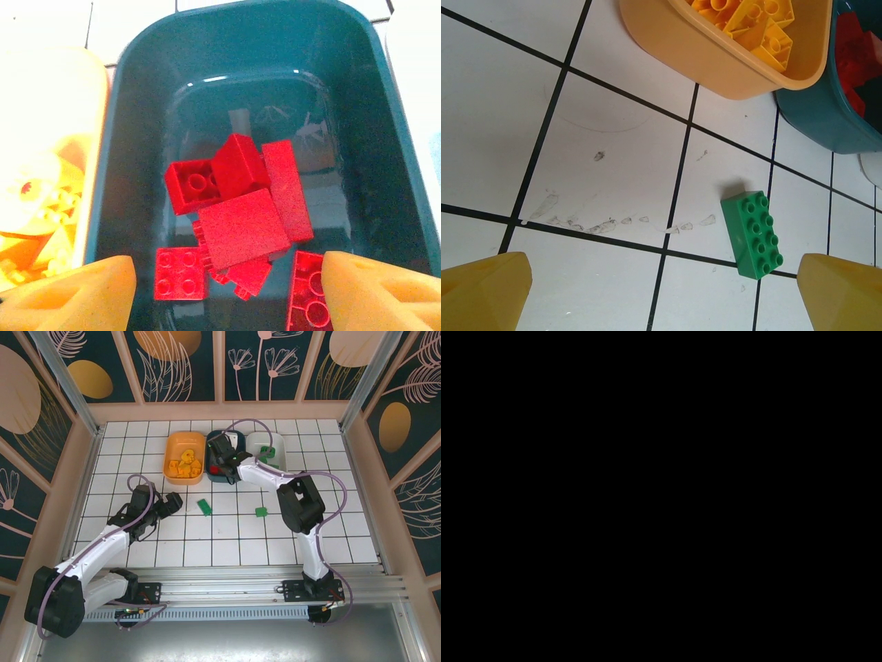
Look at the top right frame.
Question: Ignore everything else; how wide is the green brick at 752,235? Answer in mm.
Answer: Roughly 35 millimetres.

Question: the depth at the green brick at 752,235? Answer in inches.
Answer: Roughly 8.3 inches.

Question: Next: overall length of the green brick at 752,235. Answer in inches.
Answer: Roughly 2.6 inches.

